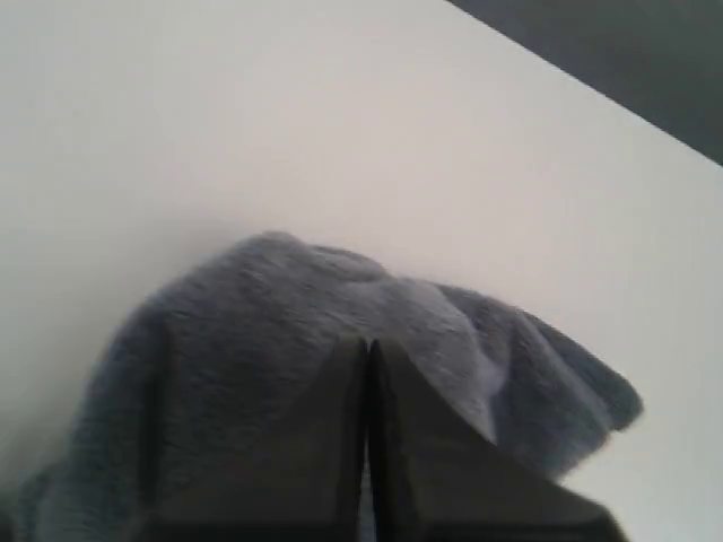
(1) Given point (190, 172) and point (532, 435), return the one closer to the camera.
A. point (532, 435)
B. point (190, 172)
Solution: A
(2) What distance is point (497, 129) from the camera at?
A. 517mm
B. 875mm
C. 181mm
D. 306mm
Solution: D
(3) Let me check the distance from point (79, 104) to point (497, 129).
A. 475mm
B. 229mm
C. 988mm
Solution: B
